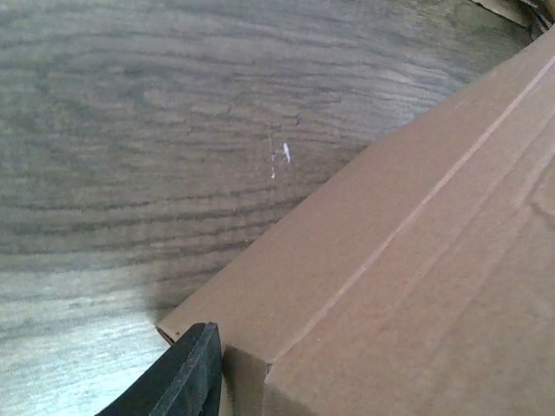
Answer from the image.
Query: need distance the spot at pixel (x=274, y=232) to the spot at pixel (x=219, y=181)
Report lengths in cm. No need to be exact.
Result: 4 centimetres
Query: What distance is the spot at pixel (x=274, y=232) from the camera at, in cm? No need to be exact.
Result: 21 centimetres
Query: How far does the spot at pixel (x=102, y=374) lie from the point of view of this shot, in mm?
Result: 181 millimetres
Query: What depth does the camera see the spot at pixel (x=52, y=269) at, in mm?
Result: 174 millimetres
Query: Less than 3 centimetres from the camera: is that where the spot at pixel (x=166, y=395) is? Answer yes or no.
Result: no
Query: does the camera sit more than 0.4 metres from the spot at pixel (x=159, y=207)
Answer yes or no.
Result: no
